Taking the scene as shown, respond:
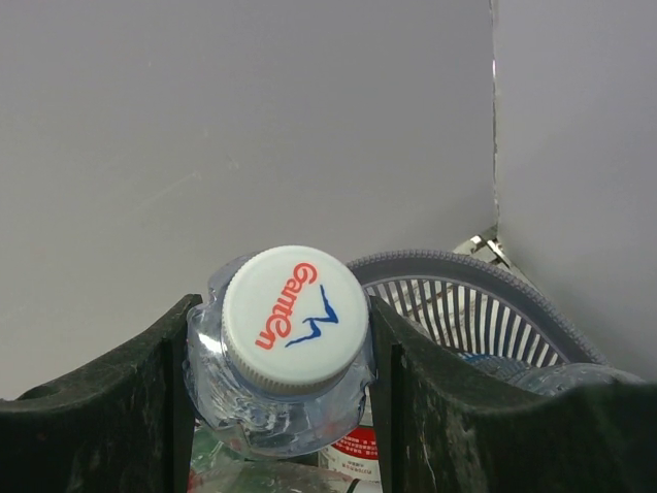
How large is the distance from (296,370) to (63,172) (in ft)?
0.788

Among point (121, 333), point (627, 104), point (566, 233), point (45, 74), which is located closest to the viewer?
point (45, 74)

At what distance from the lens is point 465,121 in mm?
400

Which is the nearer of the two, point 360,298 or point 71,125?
point 360,298

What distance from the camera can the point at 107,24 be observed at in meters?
0.228

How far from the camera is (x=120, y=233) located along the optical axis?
12.40 inches

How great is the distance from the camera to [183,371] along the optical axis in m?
0.109

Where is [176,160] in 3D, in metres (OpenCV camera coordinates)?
(-0.102, -0.058, 0.296)

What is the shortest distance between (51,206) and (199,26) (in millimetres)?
148

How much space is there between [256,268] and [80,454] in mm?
60

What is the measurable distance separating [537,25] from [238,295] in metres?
0.307

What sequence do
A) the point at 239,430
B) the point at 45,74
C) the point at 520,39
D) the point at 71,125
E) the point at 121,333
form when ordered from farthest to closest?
1. the point at 121,333
2. the point at 520,39
3. the point at 71,125
4. the point at 45,74
5. the point at 239,430

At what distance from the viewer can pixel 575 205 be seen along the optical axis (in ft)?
1.286

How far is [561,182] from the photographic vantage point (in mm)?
389

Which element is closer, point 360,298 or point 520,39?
point 360,298

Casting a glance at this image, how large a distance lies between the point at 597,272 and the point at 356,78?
0.926 feet

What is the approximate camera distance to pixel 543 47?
318 millimetres

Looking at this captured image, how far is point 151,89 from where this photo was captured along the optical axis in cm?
25.8

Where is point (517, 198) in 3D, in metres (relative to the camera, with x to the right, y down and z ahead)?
(0.195, -0.050, 0.473)

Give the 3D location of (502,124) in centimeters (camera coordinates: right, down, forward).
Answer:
(15.8, -11.2, 41.6)

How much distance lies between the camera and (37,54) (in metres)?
0.221

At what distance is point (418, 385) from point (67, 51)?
247 millimetres

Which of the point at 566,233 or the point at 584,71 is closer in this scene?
the point at 584,71
